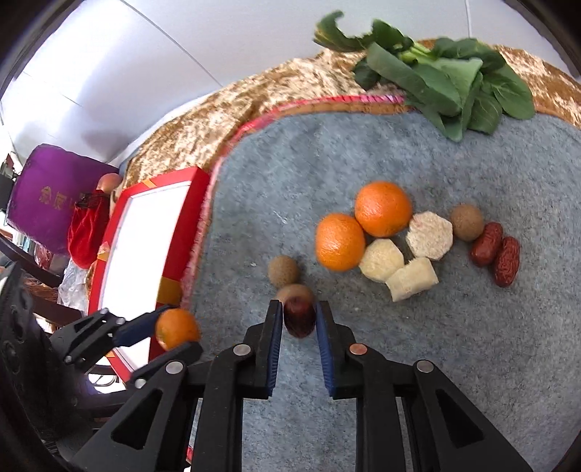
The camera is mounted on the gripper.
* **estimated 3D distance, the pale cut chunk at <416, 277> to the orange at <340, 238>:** 0.049 m
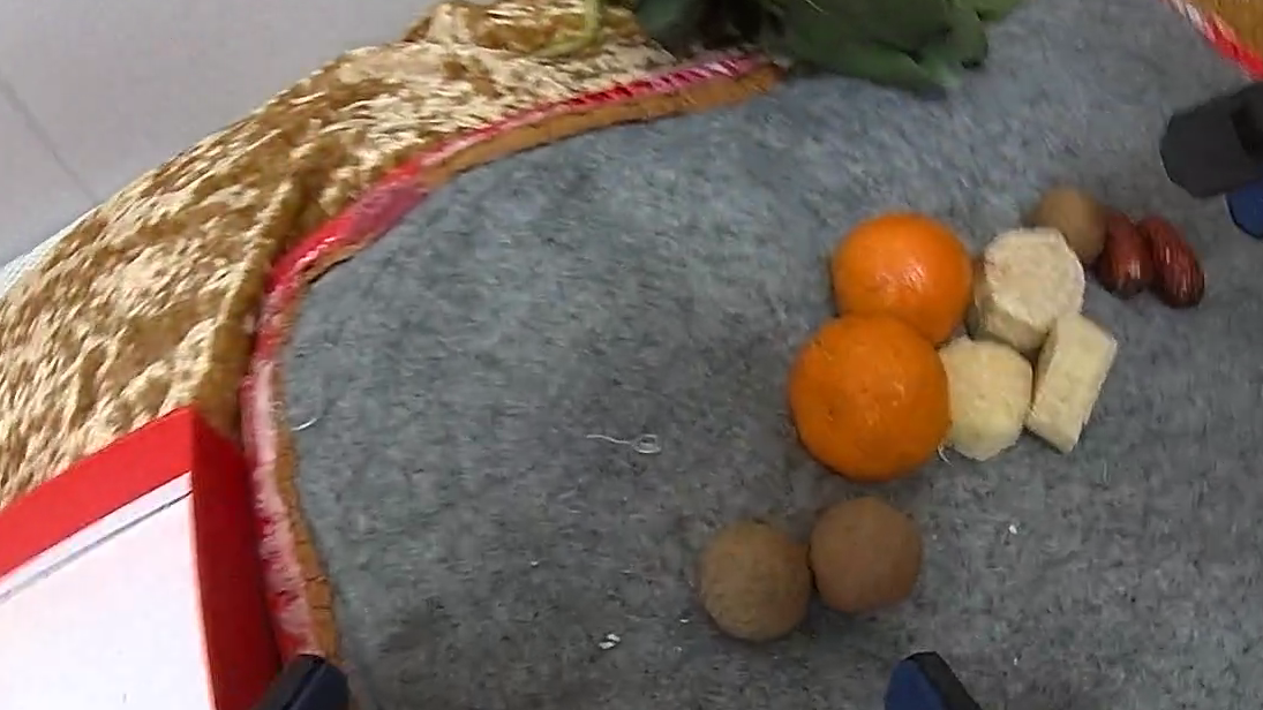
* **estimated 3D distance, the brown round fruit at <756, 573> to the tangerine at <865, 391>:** 0.043 m
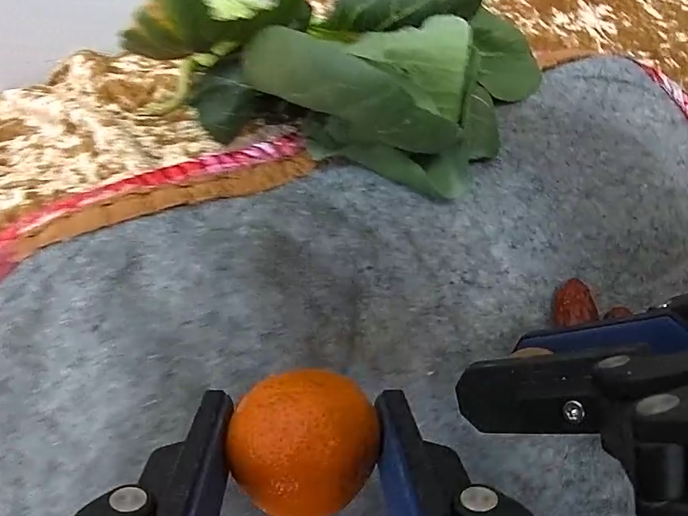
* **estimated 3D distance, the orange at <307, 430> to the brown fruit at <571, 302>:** 0.108 m
